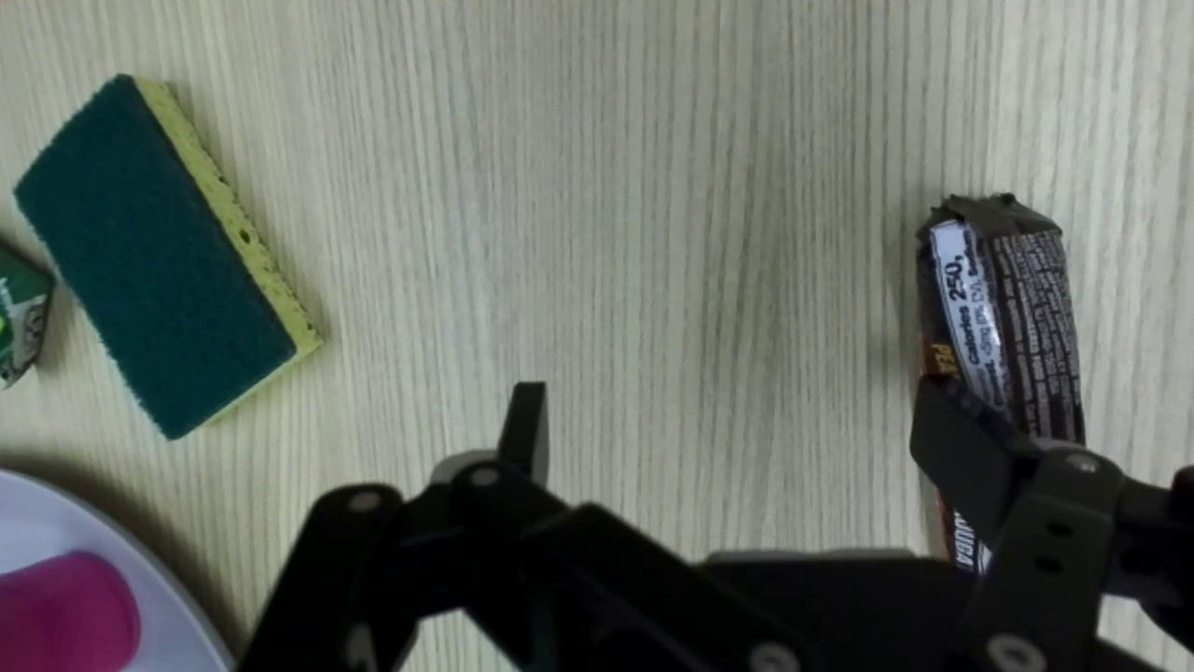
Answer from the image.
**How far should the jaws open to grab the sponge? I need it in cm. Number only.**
6.9

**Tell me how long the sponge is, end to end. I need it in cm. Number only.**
11.3

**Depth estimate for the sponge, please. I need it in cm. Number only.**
23.2

